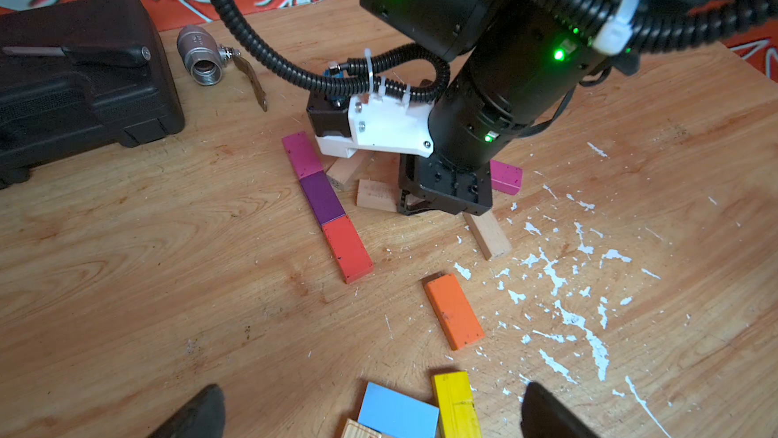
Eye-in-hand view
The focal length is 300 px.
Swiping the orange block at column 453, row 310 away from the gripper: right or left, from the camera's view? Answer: Right
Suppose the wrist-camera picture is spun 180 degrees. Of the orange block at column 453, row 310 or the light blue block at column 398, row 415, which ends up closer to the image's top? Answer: The light blue block
